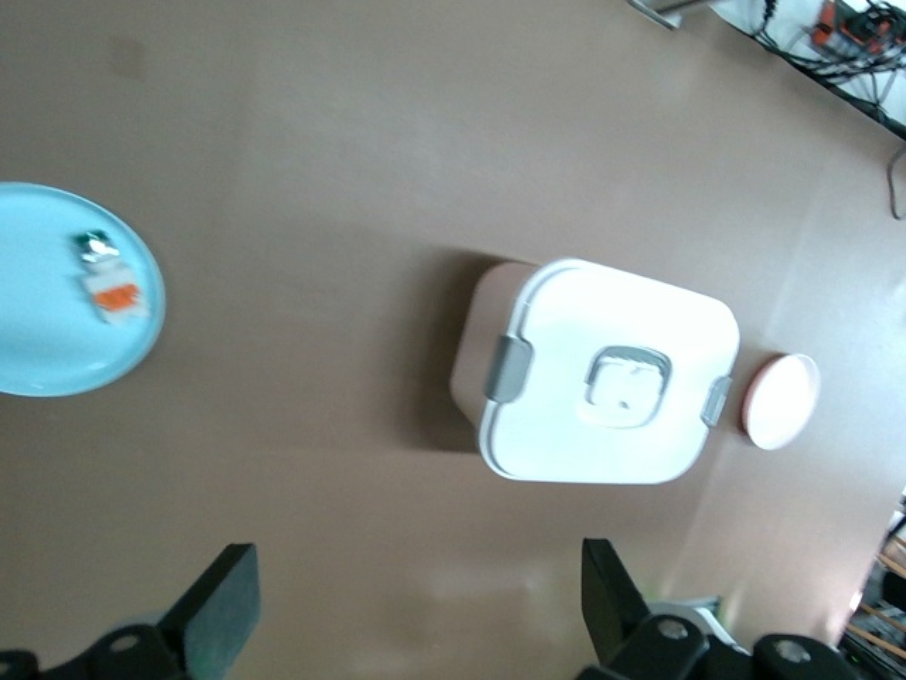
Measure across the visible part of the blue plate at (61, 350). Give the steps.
Physical span ≈ 17.4 cm
Edges: (82, 199), (82, 391)
Span in the image = 391 - 199 = 192 px
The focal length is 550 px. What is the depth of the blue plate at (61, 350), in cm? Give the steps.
Distance = focal length * physical span / span in the image = 550 * 17.4 / 192 = 49.8 cm
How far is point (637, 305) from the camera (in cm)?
57.8
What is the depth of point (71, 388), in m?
0.499
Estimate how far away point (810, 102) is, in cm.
81.5
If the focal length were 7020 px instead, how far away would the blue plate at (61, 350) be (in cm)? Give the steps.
Distance = focal length * physical span / span in the image = 7020 * 17.4 / 192 = 636.2 cm
